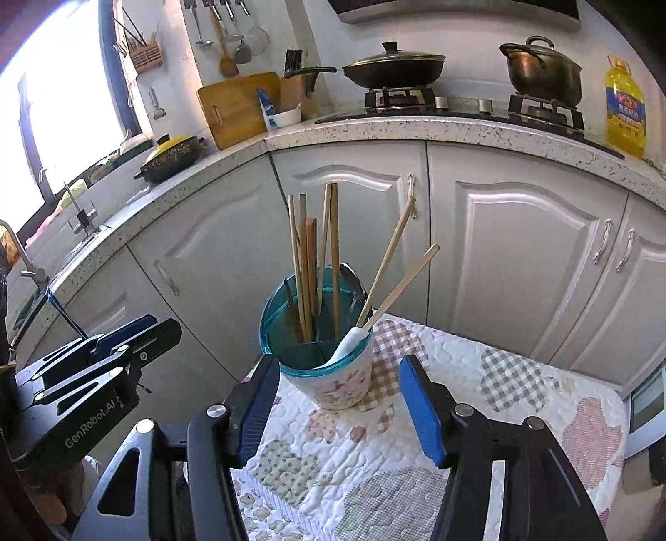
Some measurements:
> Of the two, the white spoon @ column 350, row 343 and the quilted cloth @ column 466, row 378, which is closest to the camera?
The white spoon sits closer.
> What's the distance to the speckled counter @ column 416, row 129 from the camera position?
392 mm from the camera.
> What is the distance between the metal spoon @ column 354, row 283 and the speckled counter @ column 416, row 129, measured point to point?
They're about 355 mm apart.
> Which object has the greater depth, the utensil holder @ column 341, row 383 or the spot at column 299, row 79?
The spot at column 299, row 79, I'd say.
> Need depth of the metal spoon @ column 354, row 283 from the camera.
Roughly 257 mm from the viewpoint.
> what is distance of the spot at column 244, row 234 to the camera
The depth is 686 mm.
